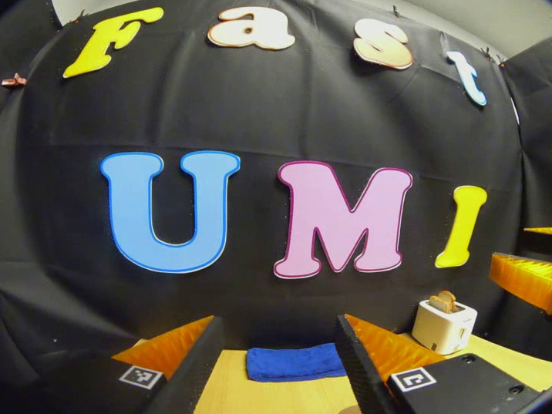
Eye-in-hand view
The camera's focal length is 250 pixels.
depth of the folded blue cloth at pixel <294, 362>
Approximately 561 mm.
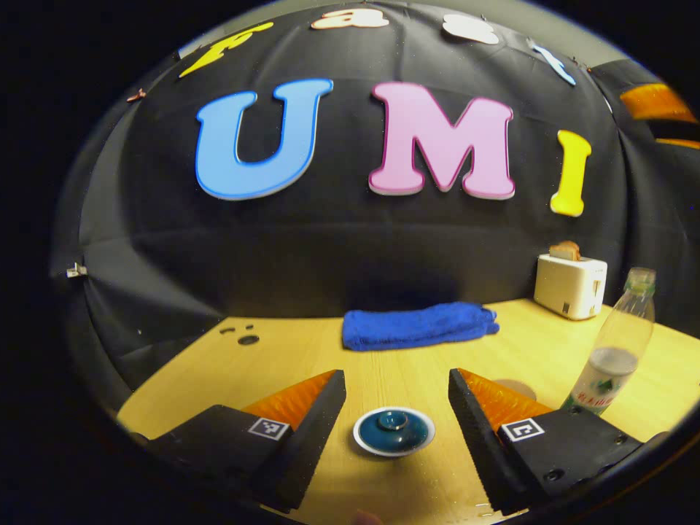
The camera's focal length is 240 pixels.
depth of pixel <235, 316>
Approximately 583 mm.
